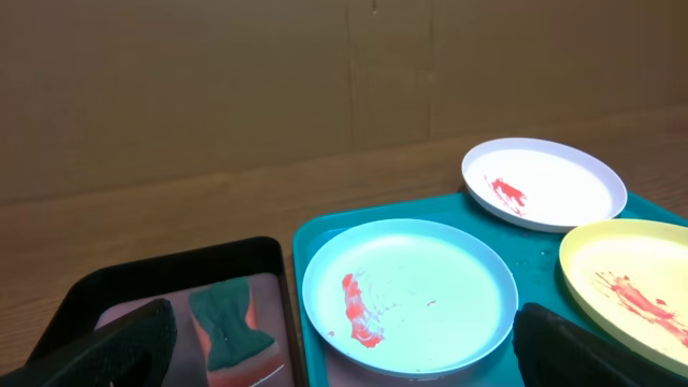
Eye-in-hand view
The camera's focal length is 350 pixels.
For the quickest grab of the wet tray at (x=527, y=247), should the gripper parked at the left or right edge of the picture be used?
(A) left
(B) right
B
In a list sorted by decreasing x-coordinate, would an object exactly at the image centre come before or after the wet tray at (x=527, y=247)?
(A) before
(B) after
B
